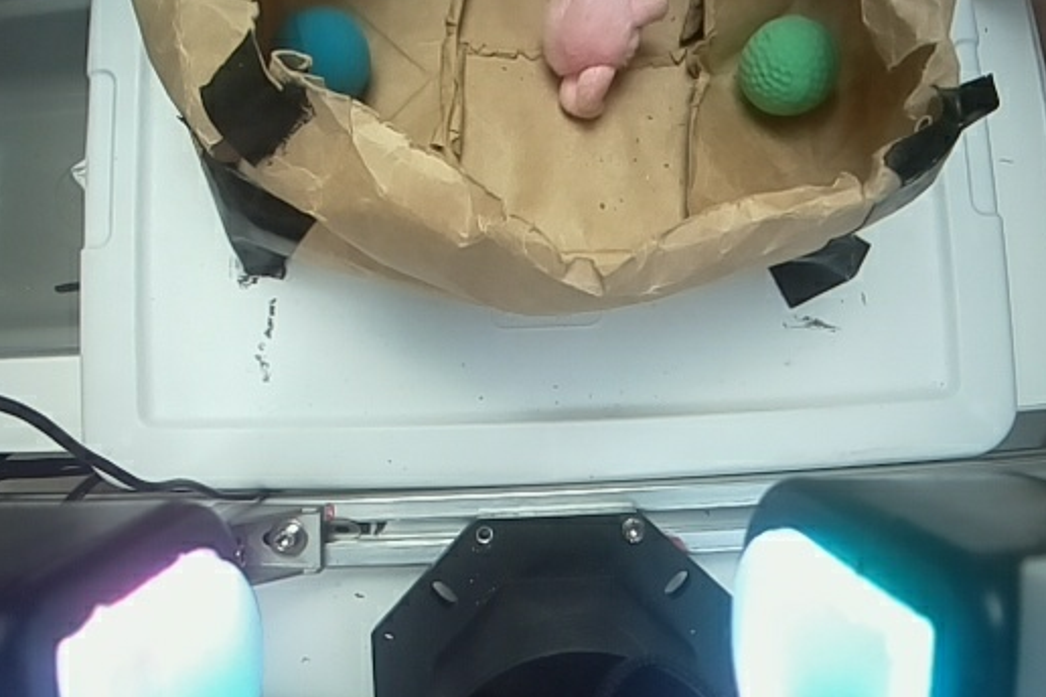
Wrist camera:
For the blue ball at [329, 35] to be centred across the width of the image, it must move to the right.
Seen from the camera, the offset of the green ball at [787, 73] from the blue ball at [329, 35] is 18.7cm right, 2.0cm down and 1.3cm back.
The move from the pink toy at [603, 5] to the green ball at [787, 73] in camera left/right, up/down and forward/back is 7.5cm right, 2.8cm down and 0.3cm back.
